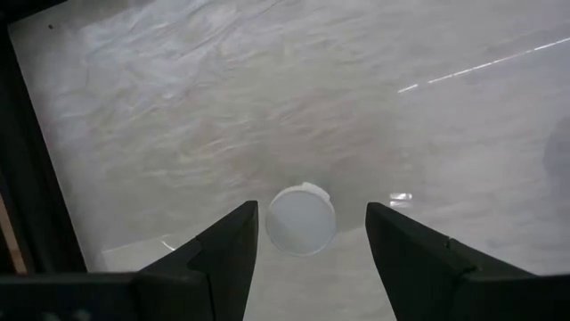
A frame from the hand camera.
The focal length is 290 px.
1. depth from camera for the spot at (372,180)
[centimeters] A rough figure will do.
16
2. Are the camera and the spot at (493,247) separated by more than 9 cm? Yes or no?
yes
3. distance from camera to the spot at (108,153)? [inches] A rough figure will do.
7
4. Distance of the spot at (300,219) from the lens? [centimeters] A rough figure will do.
11
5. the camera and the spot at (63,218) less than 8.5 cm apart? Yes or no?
no
